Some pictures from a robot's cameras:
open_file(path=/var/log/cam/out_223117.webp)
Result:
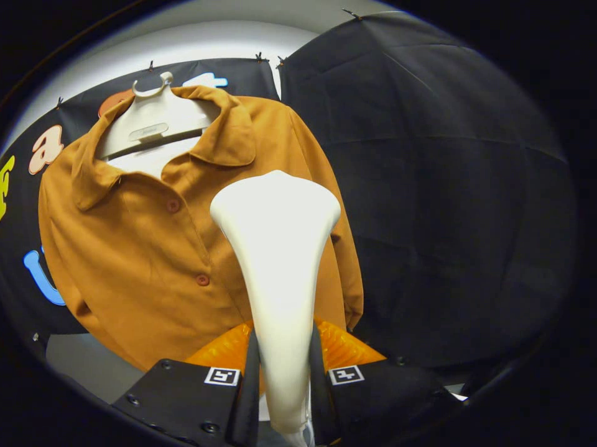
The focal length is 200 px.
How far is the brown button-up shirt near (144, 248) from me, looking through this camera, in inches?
6.7 inches from the camera.
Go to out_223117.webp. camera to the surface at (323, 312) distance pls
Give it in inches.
11.1 inches or so.
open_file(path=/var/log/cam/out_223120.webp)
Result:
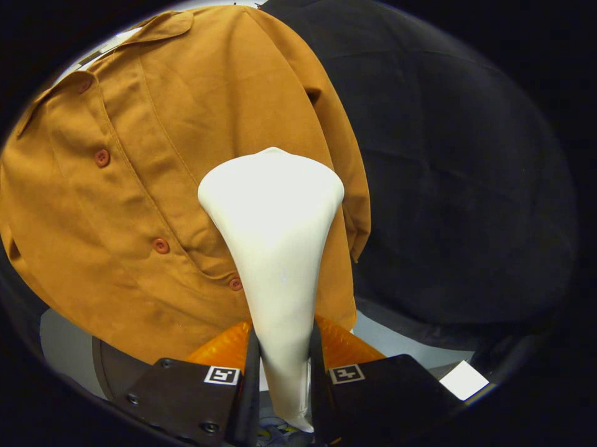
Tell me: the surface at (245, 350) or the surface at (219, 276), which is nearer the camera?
Closer: the surface at (245, 350)
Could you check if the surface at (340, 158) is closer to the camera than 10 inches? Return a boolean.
true
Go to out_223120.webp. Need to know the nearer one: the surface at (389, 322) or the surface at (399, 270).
It's the surface at (399, 270).
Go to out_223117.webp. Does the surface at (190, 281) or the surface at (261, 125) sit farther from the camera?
That's the surface at (261, 125).
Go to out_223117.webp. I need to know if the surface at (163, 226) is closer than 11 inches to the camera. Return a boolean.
true
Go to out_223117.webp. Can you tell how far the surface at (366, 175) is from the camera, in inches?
Roughly 26.6 inches from the viewpoint.
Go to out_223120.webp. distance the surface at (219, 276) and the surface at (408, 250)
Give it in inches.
24.2 inches or so.
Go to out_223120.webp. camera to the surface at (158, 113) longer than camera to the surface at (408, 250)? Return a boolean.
false
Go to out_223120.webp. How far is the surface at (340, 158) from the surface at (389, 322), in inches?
Looks like 39.7 inches.
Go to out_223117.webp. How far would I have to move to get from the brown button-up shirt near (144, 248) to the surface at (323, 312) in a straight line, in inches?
My estimate is 10.3 inches.
